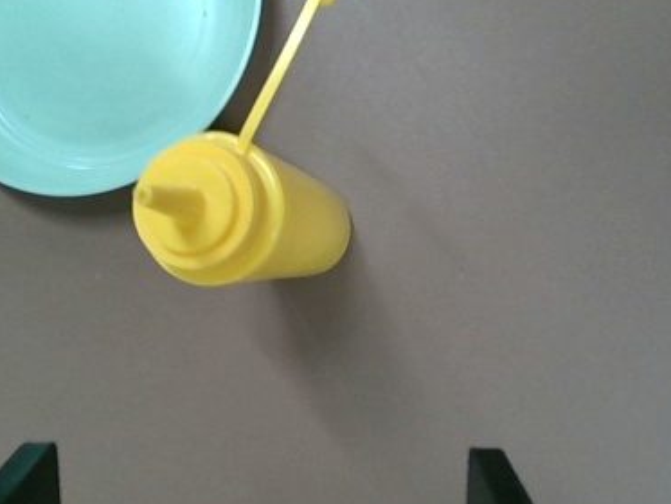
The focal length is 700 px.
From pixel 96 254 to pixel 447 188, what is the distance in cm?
18.6

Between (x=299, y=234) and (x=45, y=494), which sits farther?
(x=299, y=234)

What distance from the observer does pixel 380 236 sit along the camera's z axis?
13.44 inches

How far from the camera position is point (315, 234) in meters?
0.267

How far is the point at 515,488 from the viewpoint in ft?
0.440

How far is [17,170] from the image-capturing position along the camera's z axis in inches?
13.86

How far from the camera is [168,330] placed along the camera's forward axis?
0.359 meters

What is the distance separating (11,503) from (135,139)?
0.253 m

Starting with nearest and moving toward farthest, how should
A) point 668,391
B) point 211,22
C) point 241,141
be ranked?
point 241,141, point 668,391, point 211,22

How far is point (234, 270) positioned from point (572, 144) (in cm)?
19.4

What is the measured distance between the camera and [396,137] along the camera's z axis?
34.1 cm

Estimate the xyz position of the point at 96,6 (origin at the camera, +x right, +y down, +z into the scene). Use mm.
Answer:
(-129, -133, 365)

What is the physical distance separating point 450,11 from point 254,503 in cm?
26.1

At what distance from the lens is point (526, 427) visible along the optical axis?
1.076 ft

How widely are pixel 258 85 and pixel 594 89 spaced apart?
0.164 meters

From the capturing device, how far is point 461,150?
0.336 metres

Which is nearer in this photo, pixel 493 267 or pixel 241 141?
pixel 241 141

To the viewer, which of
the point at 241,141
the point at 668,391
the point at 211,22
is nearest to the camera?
the point at 241,141

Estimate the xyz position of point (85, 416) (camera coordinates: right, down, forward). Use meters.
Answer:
(-0.131, 0.086, 0.366)

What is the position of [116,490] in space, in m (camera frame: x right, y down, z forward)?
(-0.113, 0.122, 0.362)

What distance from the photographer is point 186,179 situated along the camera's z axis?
0.199 m

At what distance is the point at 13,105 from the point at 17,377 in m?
0.147

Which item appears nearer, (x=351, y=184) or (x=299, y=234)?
(x=299, y=234)
